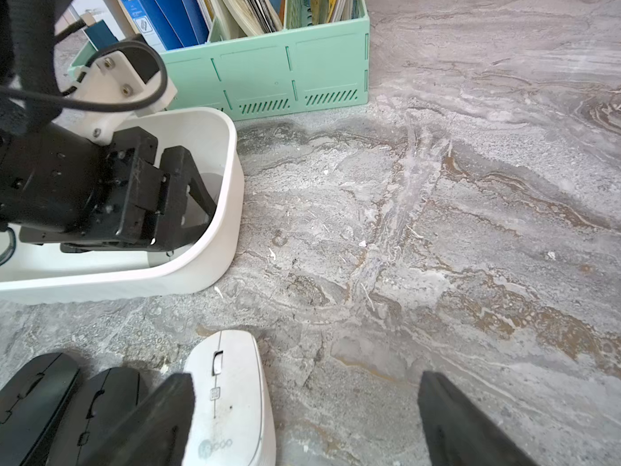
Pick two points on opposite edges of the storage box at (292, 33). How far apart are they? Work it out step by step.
Real span: about 16.9 cm
Opposite edges: (201, 45), (369, 23)
Span in the image = sqrt((369 - 201)^2 + (45 - 23)^2) = 169 px
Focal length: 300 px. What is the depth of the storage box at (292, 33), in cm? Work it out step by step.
Distance from the camera = focal length * real span / span in the image = 300 * 16.9 / 169 = 30.0 cm
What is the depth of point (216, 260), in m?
0.239
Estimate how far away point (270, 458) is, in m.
0.180
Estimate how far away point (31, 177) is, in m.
0.149
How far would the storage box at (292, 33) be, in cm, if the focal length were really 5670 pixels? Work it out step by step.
Distance from the camera = focal length * real span / span in the image = 5670 * 16.9 / 169 = 567.0 cm
